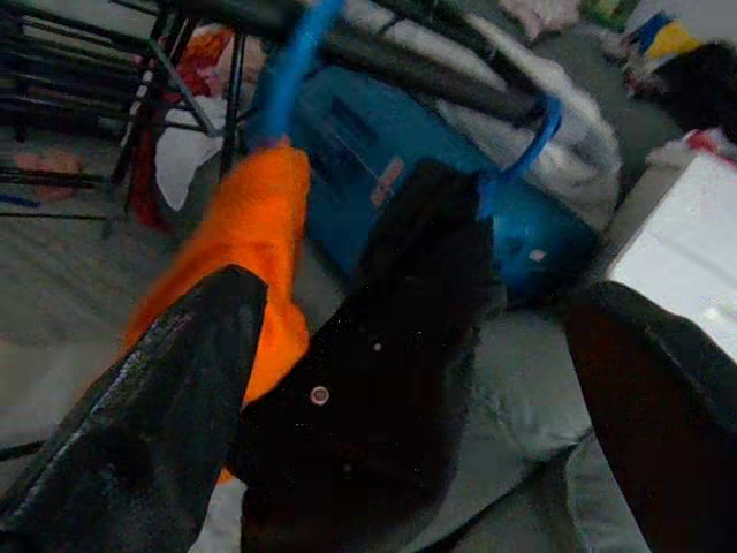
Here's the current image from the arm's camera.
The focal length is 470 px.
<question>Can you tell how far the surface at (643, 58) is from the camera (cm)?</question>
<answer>95.1cm.</answer>
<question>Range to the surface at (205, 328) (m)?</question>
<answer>0.072m.</answer>
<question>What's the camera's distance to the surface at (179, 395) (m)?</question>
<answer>0.063m.</answer>
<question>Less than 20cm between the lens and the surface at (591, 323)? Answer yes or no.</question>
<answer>Yes.</answer>
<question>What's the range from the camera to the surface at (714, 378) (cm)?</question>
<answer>6.5cm.</answer>
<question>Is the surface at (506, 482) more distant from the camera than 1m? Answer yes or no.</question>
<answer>No.</answer>
